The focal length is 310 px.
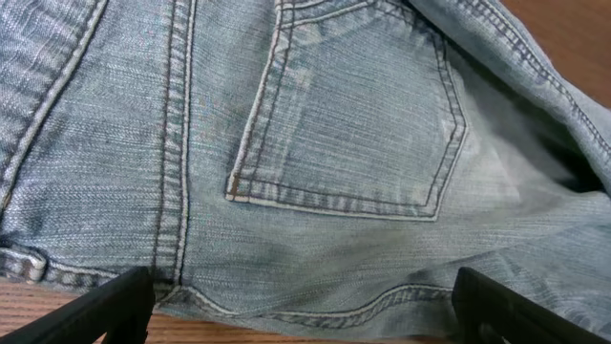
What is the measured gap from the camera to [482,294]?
0.264 ft

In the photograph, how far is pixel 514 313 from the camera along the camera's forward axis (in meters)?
0.069

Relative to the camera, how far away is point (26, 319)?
0.373 ft

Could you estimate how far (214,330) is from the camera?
0.434ft

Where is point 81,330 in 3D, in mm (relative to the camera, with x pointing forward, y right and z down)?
(66, -49, 34)

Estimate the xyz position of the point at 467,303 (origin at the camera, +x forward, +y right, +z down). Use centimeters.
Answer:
(8.8, 4.6, 3.7)

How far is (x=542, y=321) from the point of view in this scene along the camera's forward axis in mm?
63

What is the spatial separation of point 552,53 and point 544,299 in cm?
21.3

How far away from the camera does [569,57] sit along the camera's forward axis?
0.902 feet

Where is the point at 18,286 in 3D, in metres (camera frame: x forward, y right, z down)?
(0.115, -0.108, 0.042)

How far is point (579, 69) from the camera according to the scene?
10.86 inches

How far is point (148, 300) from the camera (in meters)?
0.093

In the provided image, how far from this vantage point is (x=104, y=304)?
0.073 meters
